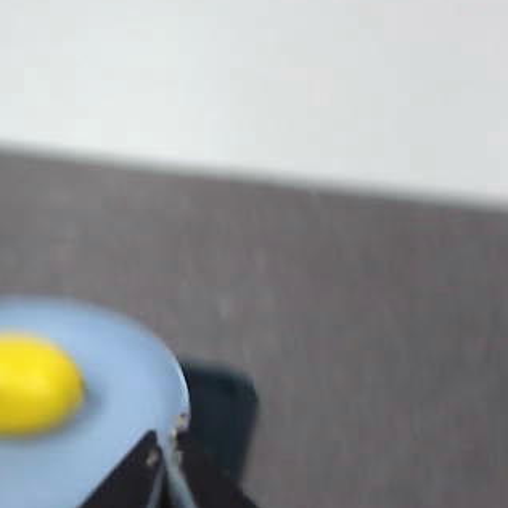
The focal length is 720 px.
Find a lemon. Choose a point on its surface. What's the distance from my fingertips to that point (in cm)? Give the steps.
Where the fingertips would meet: at (171, 483), depth ≈ 12.3 cm
Lemon: at (8, 383), depth ≈ 38.0 cm
Forward = object depth − fingertip depth = 38.0 − 12.3 = 25.7 cm
Right of the fingertips ≈ -8.3 cm
Down from the fingertips ≈ 0.9 cm
Total distance = √(forward² + right² + down²) = √(25.7² + (-8.3)² + 0.9²) = 27.0 cm
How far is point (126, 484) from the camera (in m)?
0.106
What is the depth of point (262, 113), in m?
0.739
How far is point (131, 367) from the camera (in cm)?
44.9
